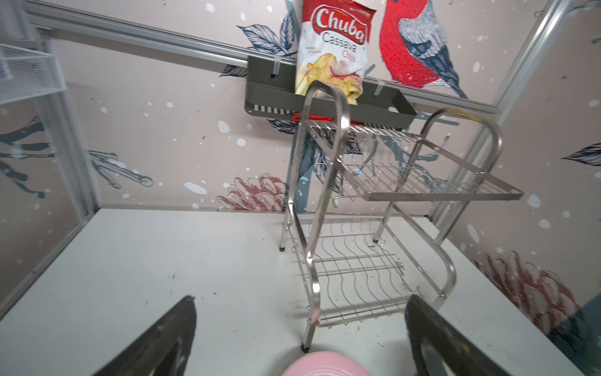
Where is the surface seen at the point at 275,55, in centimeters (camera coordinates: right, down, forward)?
(-5.7, -28.0, 49.8)

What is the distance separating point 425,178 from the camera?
2.690 feet

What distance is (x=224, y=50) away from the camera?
46.4 cm

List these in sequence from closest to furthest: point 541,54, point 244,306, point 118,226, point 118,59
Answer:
point 244,306, point 118,59, point 118,226, point 541,54

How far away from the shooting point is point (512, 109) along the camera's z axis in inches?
26.10

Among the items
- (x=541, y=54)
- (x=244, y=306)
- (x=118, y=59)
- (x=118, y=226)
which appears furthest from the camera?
(x=541, y=54)

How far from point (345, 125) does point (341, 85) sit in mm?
233

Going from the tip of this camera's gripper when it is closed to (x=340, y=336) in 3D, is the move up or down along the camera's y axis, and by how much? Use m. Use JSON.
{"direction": "down", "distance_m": 0.237}

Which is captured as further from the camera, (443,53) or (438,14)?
(443,53)

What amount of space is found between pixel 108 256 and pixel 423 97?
882 millimetres

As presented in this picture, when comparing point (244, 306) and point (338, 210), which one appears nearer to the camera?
point (244, 306)

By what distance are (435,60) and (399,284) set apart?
0.598m

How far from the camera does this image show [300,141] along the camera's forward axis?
1.434 ft

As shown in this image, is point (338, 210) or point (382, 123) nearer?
point (382, 123)

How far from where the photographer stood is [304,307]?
46.0 cm

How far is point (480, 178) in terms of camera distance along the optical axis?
15.46 inches

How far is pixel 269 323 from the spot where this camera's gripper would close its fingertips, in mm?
391

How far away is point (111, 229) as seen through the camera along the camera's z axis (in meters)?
0.529

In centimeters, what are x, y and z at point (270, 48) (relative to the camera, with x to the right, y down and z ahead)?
(-7.2, -31.3, 52.7)

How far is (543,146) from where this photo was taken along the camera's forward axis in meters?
0.589

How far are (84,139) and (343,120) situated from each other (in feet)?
2.126

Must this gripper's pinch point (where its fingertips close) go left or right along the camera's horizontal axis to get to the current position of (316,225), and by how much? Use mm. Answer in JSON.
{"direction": "right", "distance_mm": 28}

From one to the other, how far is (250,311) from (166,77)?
21.04 inches

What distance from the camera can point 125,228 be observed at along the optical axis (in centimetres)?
53.7

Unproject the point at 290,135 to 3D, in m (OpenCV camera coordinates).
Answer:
(-0.028, -0.135, 0.646)

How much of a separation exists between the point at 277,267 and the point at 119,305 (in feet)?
1.025

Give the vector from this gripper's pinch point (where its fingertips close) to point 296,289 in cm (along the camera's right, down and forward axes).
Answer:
(-0.5, 18.0, 39.7)
